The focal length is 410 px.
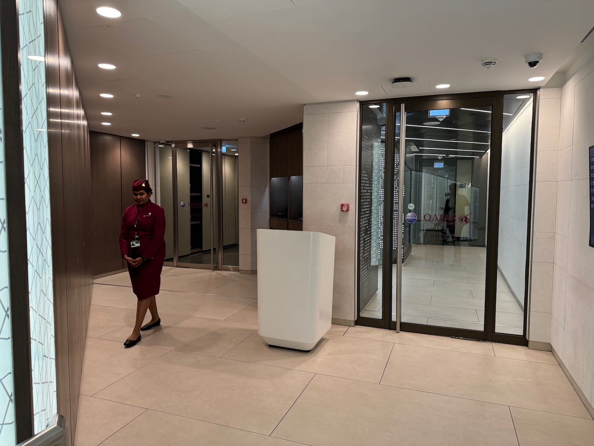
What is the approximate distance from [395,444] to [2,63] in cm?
275

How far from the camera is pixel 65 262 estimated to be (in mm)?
2426

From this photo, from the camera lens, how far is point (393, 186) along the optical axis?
4.81 metres

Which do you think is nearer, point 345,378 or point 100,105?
point 345,378

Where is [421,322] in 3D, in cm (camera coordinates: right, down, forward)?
(145, 116, 476)

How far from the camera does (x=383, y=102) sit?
4809mm

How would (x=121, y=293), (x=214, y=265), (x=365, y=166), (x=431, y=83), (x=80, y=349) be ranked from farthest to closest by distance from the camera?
(x=214, y=265), (x=121, y=293), (x=365, y=166), (x=431, y=83), (x=80, y=349)

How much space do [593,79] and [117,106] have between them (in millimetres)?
5088

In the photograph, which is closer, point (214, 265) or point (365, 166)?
point (365, 166)

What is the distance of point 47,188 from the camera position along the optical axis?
1810 millimetres

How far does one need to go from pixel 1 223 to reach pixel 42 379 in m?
0.68

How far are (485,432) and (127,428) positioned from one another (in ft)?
7.88

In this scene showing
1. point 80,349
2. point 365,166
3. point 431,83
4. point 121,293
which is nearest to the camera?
point 80,349

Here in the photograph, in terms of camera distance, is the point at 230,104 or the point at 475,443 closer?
the point at 475,443

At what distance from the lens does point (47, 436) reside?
0.93 meters

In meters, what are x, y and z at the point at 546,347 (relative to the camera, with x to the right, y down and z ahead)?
(2.58, 1.28, 4.22)

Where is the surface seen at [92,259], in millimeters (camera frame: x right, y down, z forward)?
(-3666, 647, 7340)

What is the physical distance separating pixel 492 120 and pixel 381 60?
5.70 feet

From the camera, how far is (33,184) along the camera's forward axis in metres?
1.48

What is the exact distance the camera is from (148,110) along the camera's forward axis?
5.51 metres

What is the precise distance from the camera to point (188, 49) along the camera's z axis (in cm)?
318

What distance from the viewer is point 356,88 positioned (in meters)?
4.32

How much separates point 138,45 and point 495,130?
142 inches
